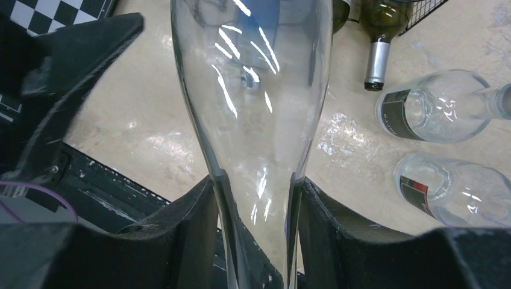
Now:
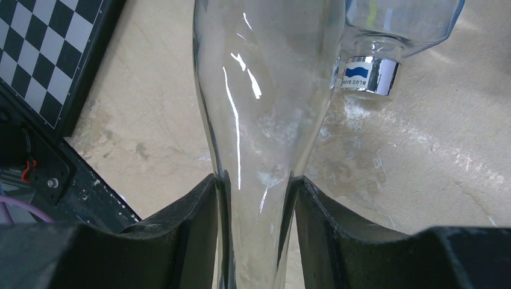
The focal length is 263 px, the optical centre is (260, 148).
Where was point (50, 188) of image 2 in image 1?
[52, 173]
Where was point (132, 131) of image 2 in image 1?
[117, 124]
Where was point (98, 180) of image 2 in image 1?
[93, 161]
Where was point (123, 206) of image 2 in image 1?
[116, 174]
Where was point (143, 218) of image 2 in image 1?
[132, 179]
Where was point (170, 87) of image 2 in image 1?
[143, 94]
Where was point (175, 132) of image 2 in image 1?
[150, 121]
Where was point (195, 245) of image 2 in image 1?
on the gripper
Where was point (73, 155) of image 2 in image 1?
[67, 147]
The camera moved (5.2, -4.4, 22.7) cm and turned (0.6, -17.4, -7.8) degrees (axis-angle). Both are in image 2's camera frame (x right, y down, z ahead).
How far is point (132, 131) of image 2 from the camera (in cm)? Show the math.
Same point in image 1: (117, 124)
Lens distortion: small
Corrected for the turn = (117, 124) rotated by (-0.6, 17.4, 7.8) degrees = (212, 117)
Shift in x = 212 - 132 = 80 px
Pixels from centre = 212 - 260 = -48 px
Depth = (focal length * move right - pixels from centre * move ahead) / shift = (263 * 5.2 - (-48) * 22.7) / 80 = (1367.6 - (-1089.6)) / 80 = 2457.2 / 80 = 30.7 cm
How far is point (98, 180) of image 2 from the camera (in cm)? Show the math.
Same point in image 1: (93, 161)
Lens distortion: small
Corrected for the turn = (93, 161) rotated by (-0.6, 17.4, 7.8) degrees = (189, 147)
Shift in x = 189 - 98 = 91 px
Pixels from centre = 189 - 260 = -71 px
Depth = (focal length * move right - pixels from centre * move ahead) / shift = (263 * 5.2 - (-71) * 22.7) / 91 = (1367.6 - (-1611.7)) / 91 = 2979.3 / 91 = 32.7 cm
